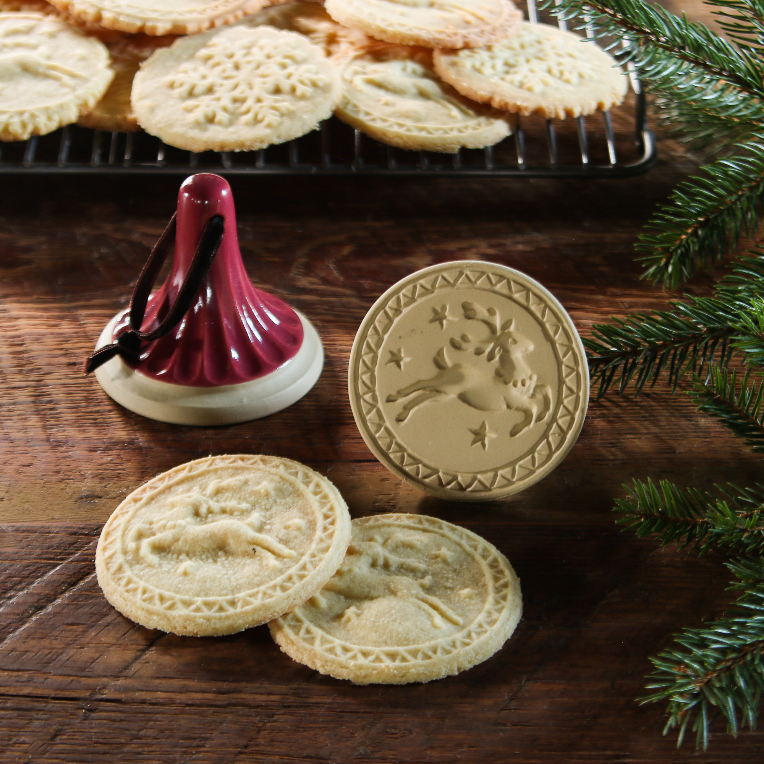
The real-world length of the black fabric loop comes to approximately seven centimetres.
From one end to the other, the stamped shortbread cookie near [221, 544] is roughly eight centimetres.
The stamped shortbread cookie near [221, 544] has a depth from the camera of thirty-seven centimetres.
